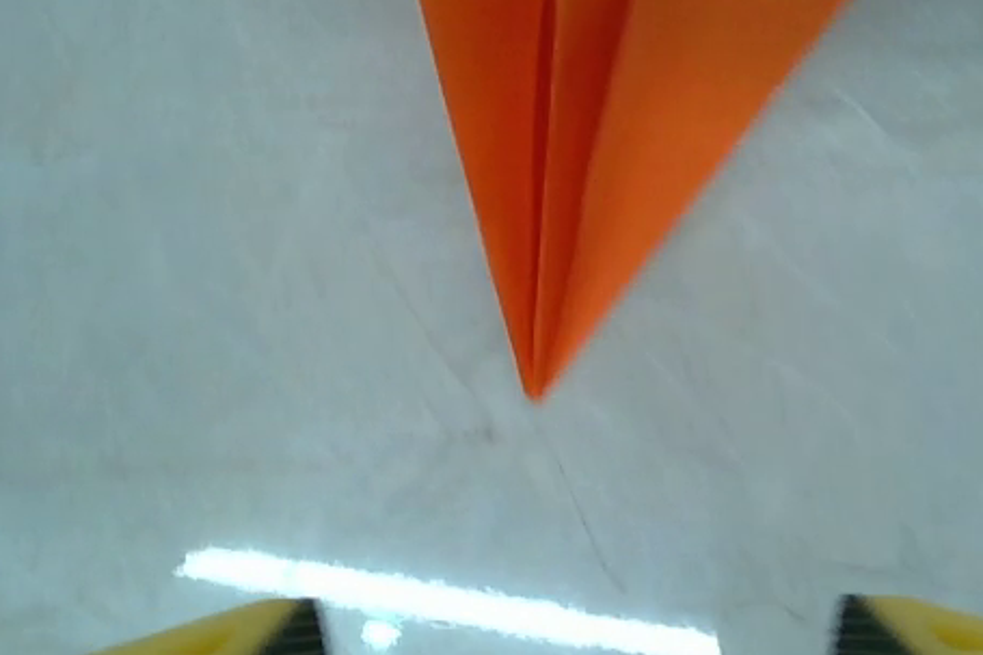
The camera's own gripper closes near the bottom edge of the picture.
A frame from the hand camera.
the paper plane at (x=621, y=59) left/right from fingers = right by 0.010 m
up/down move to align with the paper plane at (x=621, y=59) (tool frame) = up by 0.042 m
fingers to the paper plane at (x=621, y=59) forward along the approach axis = 0.125 m
